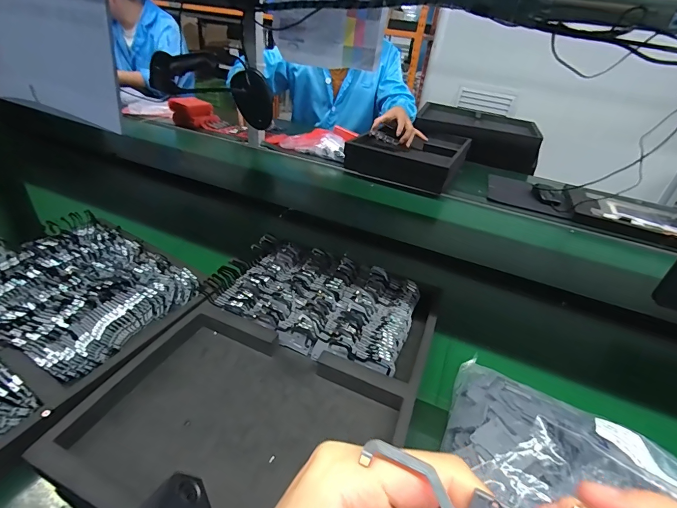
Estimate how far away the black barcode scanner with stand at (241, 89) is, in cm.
96.7
